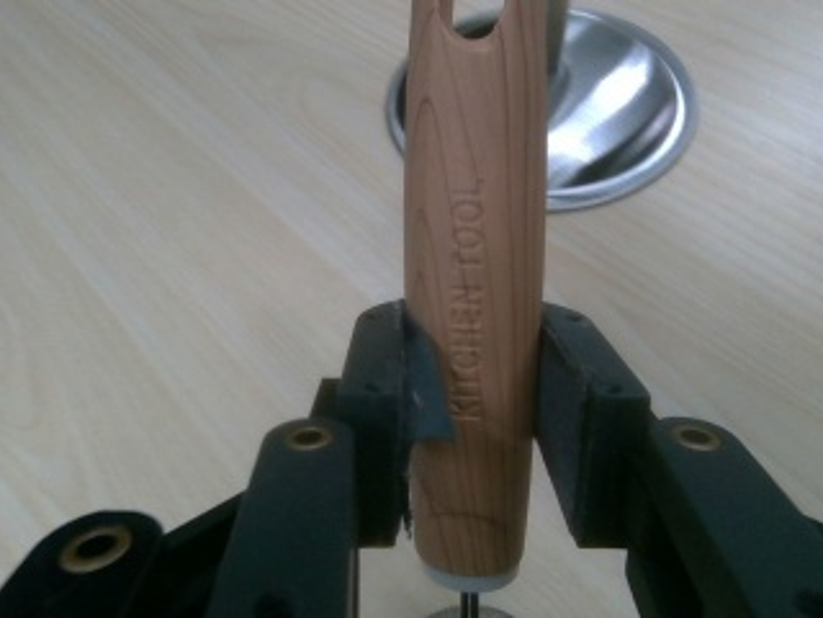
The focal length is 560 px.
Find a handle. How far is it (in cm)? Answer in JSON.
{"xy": [474, 83], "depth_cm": 8.0}
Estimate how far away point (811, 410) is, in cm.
19.0
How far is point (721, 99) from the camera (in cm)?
26.4
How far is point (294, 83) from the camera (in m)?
0.297
